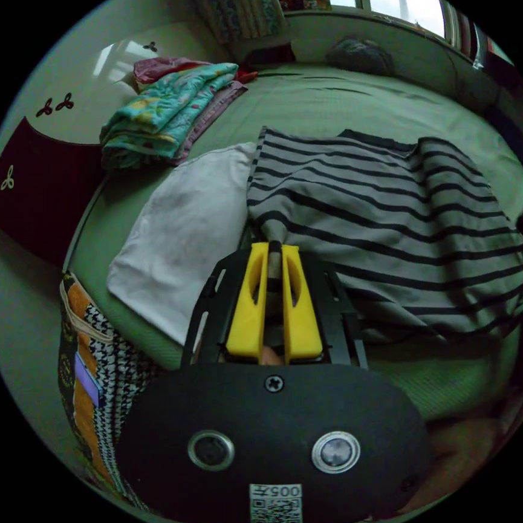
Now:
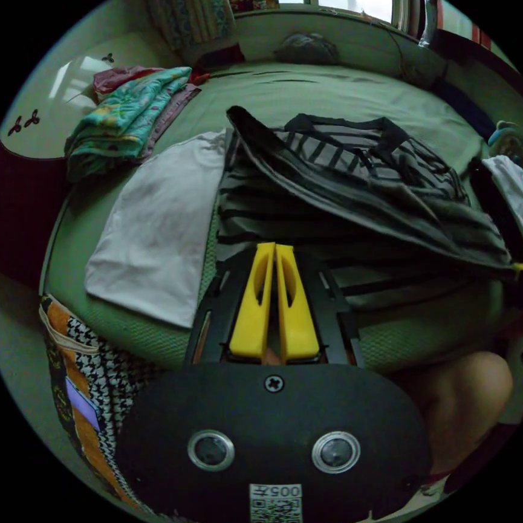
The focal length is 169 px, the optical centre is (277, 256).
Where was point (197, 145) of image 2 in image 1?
[234, 157]
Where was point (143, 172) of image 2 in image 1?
[176, 177]
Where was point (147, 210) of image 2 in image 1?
[175, 223]
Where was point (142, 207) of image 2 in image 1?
[170, 218]
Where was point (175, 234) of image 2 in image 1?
[199, 258]
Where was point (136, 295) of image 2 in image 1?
[155, 309]
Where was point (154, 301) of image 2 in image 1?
[171, 319]
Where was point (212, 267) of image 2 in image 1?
hidden
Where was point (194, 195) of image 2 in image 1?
[223, 219]
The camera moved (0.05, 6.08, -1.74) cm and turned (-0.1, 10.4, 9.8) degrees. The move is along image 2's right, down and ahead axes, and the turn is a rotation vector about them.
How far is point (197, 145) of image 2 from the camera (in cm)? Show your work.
Match in image 1: (234, 157)
Lens distortion: too large to triangulate
Depth by eye ~ 29.8 cm
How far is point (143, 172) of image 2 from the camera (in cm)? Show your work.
Match in image 1: (176, 177)
Lens distortion: too large to triangulate
Depth by eye ~ 28.6 cm
